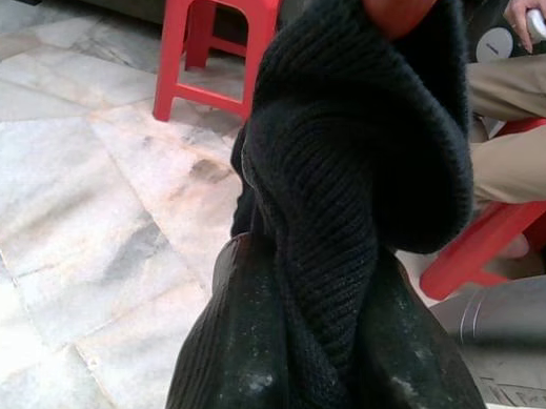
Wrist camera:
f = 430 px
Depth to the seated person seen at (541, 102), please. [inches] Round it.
35 inches

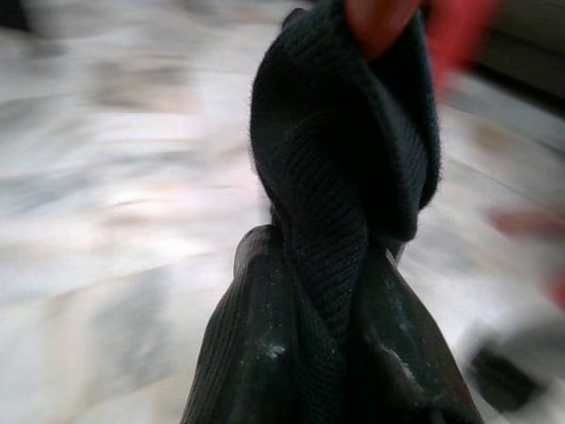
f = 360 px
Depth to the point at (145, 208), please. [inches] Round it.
33 inches

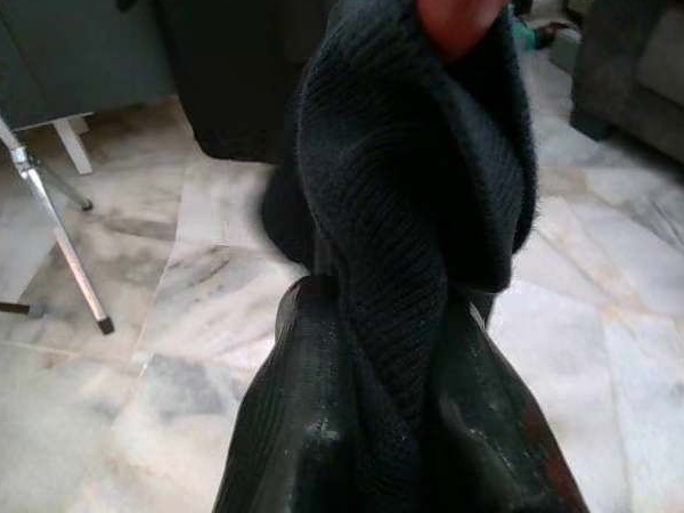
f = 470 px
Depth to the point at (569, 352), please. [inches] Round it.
33 inches

